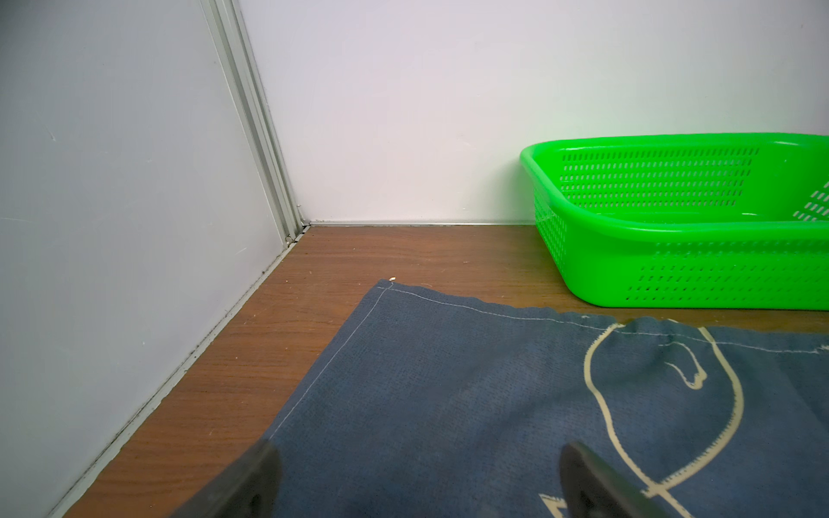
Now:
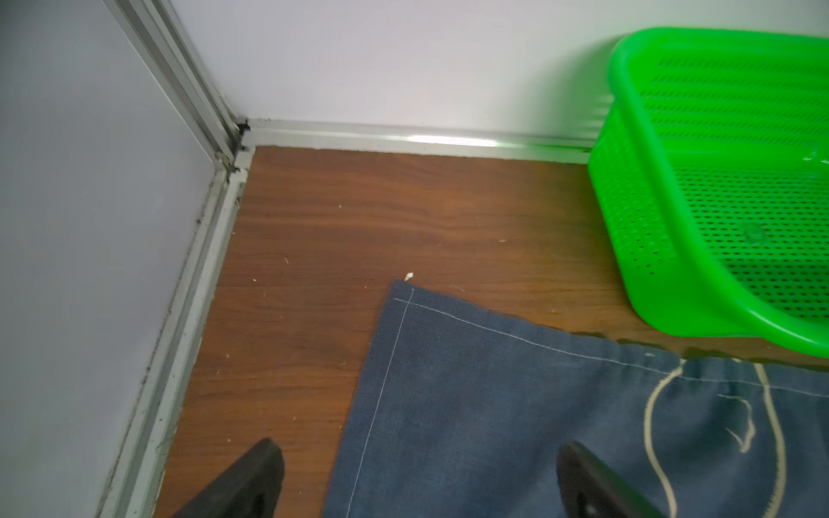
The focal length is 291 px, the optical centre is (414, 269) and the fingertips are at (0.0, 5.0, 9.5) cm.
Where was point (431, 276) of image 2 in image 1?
[408, 279]
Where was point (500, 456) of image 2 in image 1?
[442, 376]
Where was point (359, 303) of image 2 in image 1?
[352, 291]
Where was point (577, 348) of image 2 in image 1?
[520, 314]
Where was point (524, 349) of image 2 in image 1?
[473, 315]
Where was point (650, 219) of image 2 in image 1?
[555, 220]
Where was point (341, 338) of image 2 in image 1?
[334, 308]
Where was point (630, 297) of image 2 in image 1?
[564, 280]
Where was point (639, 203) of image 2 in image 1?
[552, 219]
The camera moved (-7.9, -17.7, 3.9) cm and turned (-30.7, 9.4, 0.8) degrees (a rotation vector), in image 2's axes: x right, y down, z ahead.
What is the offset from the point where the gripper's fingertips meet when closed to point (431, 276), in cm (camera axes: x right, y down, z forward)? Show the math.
In image 1: (408, 279)
Lens distortion: small
Without the rotation = (408, 279) rotated by (30.7, -9.4, -0.8) degrees = (353, 108)
Shift in y = 108 - 276 = -168 px
Pixels from centre = 108 - 269 = -161 px
Depth = (focal length * move down - pixels from centre * move ahead) / shift = (291 * (-17.7) - (-161) * 3.9) / (-168) = (-5150.7 - (-627.9)) / (-168) = -4522.8 / (-168) = 26.9 cm
Right of the camera = (x - centre x) * depth / focal length = (431 - 414) * 26.9 / 291 = 1.6 cm
Down from the camera = (y - centre y) * depth / focal length = (276 - 269) * 26.9 / 291 = 0.6 cm
Offset = (right, down, depth) - fingertips = (1.6, 0.6, 26.9) - (0.0, 5.0, 9.5) = (1.6, -4.4, 17.4) cm
If I closed now, would that point be between the fingertips? no
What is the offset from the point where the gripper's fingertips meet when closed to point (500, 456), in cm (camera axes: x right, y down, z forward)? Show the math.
In image 1: (442, 376)
Lens distortion: small
Without the rotation = (442, 376) rotated by (30.7, -9.4, -0.8) degrees = (393, 215)
Shift in y = 215 - 456 = -241 px
Pixels from centre = 215 - 269 = -54 px
Depth = (focal length * move down - pixels from centre * move ahead) / shift = (291 * (-17.7) - (-54) * 3.9) / (-241) = (-5150.7 - (-210.6)) / (-241) = -4940.1 / (-241) = 20.5 cm
Right of the camera ~ 6.1 cm
Down from the camera ~ 12.3 cm
Offset = (right, down, depth) - fingertips = (6.1, 12.3, 20.5) - (0.0, 5.0, 9.5) = (6.1, 7.3, 11.0) cm
If I closed now, would that point be between the fingertips? no
